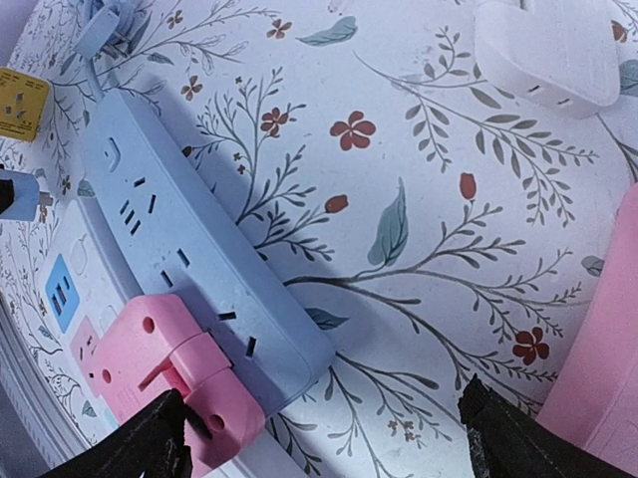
Which way should the wrist shift in the image, left or right, to go from hovering above the pale blue power strip located at x=182, y=246 to hovering above the white adapter located at x=545, y=52? Answer in JSON. -> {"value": "right"}
After turning this image a quarter turn counterclockwise, is the pale blue power strip located at x=182, y=246 above or below the white adapter located at x=545, y=52? Answer in JSON. -> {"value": "below"}
